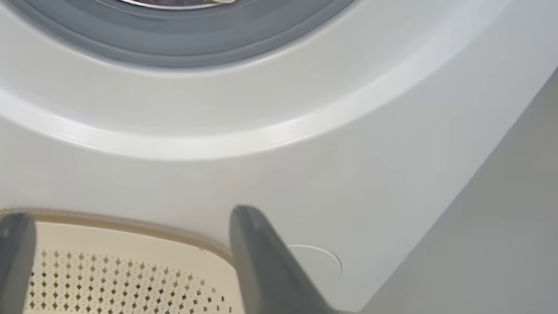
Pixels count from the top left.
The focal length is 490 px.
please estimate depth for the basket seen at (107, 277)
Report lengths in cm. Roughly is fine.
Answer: 48
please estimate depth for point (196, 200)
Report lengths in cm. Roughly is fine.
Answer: 45
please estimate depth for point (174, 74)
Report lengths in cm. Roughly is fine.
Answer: 37
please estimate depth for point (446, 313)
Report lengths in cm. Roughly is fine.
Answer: 69
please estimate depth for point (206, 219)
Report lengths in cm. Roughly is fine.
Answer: 47
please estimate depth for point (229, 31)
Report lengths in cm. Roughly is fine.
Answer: 36
